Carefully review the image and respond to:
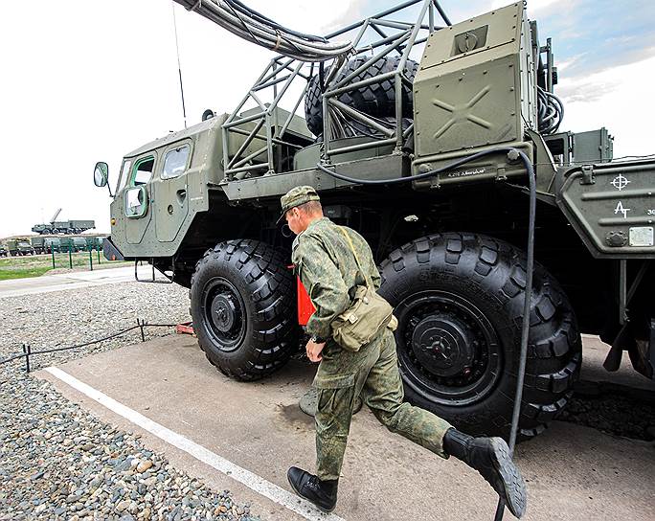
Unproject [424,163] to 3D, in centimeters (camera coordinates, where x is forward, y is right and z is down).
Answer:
(246, 59, -59)

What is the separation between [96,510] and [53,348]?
12.3 ft

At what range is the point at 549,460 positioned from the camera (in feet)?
8.00

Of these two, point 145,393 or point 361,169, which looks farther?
point 145,393

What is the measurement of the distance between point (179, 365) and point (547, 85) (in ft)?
14.8

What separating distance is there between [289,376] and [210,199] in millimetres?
1921

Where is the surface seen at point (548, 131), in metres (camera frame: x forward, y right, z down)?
(3.68, 2.01, -1.18)

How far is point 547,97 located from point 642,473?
2.91 meters

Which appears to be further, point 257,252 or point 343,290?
point 257,252

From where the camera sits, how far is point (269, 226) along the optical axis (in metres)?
4.36

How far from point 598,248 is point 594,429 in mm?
1518

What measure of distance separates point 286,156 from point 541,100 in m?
2.49

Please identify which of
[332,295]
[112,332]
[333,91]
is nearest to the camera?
[332,295]

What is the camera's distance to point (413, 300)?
103 inches

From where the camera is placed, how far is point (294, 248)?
2004 mm

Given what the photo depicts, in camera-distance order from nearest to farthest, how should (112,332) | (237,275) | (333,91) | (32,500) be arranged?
1. (32,500)
2. (333,91)
3. (237,275)
4. (112,332)

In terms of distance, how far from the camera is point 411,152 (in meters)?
2.71

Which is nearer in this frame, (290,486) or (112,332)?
(290,486)

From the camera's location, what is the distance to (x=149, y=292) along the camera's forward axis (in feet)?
33.1

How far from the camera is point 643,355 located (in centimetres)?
224

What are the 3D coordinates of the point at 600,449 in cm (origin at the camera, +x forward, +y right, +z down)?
(253, 171, 119)

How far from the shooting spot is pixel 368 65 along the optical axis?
2.94 metres

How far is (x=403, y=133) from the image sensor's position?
2.76 meters
